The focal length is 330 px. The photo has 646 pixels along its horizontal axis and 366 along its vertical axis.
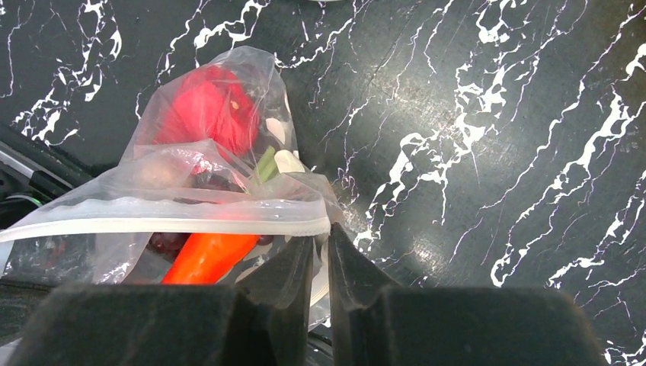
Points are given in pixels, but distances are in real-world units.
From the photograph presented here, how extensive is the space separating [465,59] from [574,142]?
0.394 ft

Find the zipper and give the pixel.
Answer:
(190, 226)

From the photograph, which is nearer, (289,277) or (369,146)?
(289,277)

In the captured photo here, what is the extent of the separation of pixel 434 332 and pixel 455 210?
29.6 centimetres

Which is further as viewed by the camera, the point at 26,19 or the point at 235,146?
the point at 26,19

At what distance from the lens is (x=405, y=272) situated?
326 millimetres

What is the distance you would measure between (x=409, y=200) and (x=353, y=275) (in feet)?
0.775

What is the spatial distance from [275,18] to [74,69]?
0.211 meters

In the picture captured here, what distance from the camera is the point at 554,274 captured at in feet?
1.015

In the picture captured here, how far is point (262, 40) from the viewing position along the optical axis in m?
0.300

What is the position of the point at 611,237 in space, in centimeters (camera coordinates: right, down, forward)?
(26.2, 4.6, 29.7)

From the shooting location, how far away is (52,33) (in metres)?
0.321

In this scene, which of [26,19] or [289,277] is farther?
[26,19]

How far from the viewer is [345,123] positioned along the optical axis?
0.305 metres

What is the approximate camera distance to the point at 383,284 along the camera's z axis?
0.270ft

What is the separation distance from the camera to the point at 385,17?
11.19 inches

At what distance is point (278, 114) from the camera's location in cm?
30.1

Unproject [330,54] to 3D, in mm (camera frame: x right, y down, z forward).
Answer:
(6, -118, 295)
